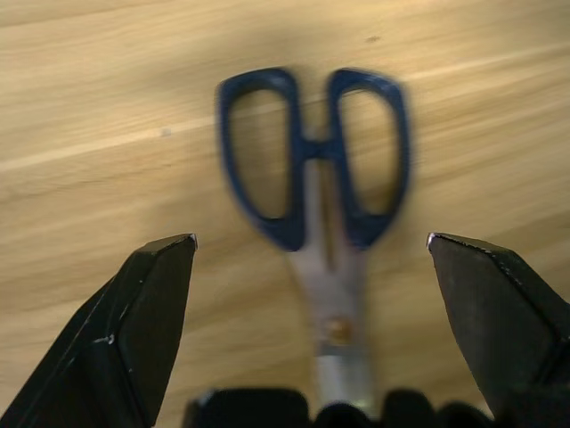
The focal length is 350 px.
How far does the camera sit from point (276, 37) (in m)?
0.159

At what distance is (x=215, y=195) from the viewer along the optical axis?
0.458 feet

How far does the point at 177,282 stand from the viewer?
0.292ft

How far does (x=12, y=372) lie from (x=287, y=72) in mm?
155

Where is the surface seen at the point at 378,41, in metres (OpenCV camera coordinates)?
(0.044, -0.082, 0.164)

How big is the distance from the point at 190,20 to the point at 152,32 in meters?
0.018

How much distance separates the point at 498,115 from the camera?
16.2cm

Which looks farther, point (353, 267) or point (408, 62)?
point (408, 62)

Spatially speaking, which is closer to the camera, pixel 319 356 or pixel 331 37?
pixel 319 356

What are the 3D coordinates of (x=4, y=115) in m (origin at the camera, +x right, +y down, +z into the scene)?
(-0.116, -0.041, 0.142)

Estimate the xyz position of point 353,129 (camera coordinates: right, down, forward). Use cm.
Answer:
(3.0, -3.7, 15.2)

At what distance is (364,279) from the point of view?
0.134 m

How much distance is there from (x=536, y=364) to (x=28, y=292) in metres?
0.153

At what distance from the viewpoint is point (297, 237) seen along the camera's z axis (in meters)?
0.136

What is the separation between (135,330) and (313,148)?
10.3 centimetres

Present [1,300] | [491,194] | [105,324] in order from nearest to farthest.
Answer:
1. [105,324]
2. [1,300]
3. [491,194]

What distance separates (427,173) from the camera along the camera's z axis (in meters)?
0.151

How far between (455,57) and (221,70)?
0.112 metres

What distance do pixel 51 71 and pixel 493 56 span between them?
0.205 m

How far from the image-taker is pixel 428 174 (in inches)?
5.93

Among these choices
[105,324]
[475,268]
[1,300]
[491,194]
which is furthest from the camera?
[491,194]

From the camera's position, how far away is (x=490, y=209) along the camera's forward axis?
0.149 meters
